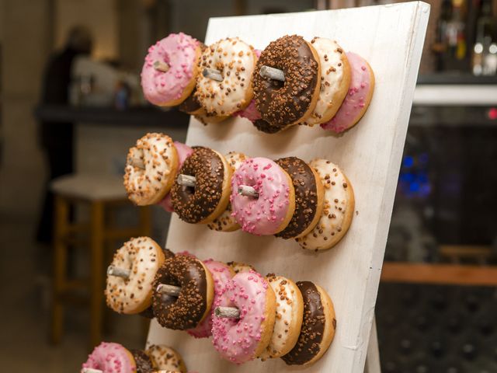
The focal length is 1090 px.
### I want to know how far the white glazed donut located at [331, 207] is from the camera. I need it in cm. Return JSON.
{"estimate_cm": 106.6}

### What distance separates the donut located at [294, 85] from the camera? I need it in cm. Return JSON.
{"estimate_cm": 104.6}

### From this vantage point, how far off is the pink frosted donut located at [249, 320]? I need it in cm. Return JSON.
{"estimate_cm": 102.8}

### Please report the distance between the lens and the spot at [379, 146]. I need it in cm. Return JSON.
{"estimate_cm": 105.8}

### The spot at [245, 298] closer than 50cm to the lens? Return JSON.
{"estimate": false}

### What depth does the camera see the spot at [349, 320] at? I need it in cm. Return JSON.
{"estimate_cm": 105.3}

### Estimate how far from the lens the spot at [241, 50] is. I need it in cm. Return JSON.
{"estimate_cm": 113.0}

